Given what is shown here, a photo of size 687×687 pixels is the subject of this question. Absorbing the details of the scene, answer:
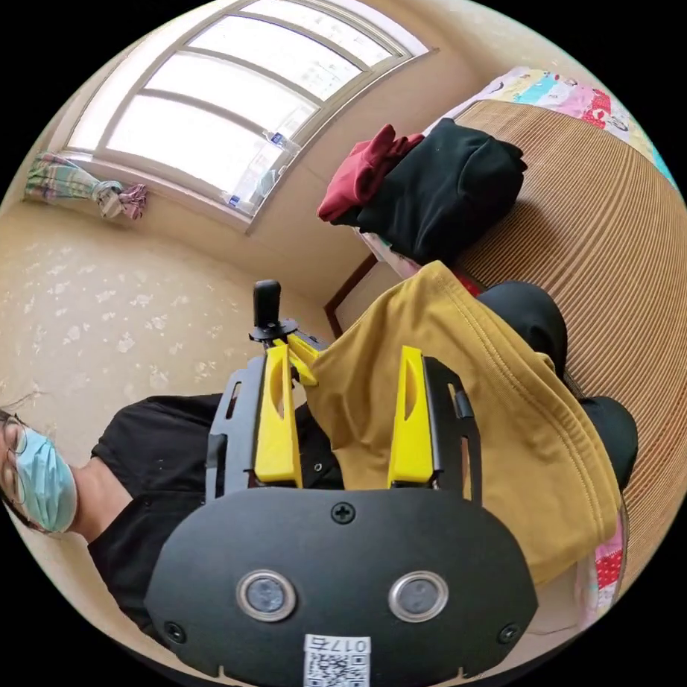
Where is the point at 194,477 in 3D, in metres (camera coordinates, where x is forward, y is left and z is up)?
(0.196, 0.197, -0.173)

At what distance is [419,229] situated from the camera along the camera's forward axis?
0.36 metres

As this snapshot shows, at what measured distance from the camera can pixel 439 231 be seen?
330mm

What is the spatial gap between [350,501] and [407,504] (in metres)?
0.01

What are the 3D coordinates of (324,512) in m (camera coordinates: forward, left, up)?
(0.043, 0.005, -0.043)

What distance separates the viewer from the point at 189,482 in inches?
7.32

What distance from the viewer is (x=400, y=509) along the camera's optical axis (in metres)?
0.04

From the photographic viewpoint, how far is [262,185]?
3.529 feet

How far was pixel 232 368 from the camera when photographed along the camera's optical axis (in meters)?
0.77

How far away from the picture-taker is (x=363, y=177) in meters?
0.39

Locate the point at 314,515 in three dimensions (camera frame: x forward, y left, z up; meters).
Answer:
(0.042, 0.008, -0.044)

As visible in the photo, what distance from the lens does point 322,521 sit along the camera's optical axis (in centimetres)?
4.1

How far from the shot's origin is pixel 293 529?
0.04 m

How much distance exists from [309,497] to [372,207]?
52.2cm
